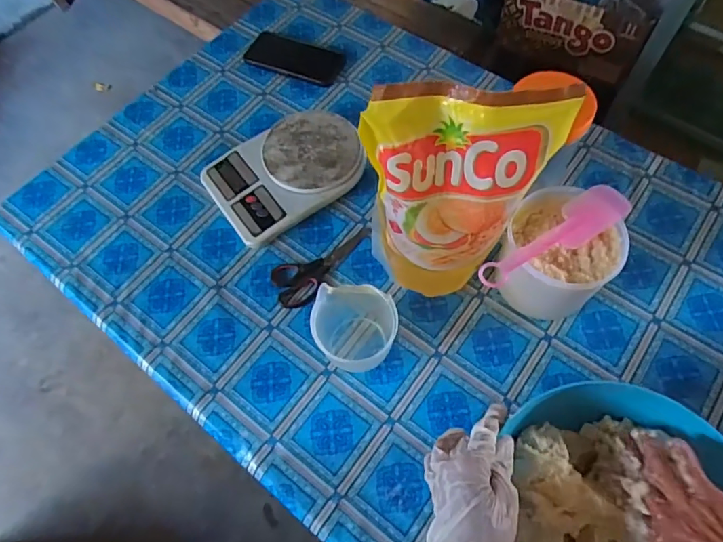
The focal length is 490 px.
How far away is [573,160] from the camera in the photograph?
70.8 cm

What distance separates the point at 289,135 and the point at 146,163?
226 mm

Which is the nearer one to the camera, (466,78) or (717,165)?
(466,78)

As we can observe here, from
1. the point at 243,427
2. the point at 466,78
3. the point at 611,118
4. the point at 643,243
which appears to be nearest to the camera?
the point at 243,427

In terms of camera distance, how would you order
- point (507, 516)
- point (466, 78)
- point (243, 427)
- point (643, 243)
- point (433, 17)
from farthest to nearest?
point (433, 17) > point (466, 78) > point (643, 243) > point (243, 427) > point (507, 516)

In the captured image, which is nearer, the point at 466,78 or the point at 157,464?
the point at 466,78

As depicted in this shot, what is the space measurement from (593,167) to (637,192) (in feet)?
0.221

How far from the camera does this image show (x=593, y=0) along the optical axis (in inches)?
39.49

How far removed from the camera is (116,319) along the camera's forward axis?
24.95 inches

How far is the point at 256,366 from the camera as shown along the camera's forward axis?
0.597m

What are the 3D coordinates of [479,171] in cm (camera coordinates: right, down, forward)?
(11.1, -9.3, 45.7)

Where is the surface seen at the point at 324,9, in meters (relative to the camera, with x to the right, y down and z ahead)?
(-0.066, -0.470, 0.870)

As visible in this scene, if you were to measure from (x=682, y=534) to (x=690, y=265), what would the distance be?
14.21 inches

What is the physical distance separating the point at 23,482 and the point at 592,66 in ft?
5.330

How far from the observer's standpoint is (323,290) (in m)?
0.547

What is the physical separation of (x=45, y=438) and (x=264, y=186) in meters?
0.970

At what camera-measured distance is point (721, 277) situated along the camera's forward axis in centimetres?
60.9

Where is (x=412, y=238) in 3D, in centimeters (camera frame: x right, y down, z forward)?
(5.4, -3.5, 51.6)

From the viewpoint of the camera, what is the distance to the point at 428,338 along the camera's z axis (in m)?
0.605

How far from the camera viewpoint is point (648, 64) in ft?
3.286

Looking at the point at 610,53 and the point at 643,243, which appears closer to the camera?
the point at 643,243

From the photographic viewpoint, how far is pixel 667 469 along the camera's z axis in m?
0.424

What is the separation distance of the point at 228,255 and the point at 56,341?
918mm
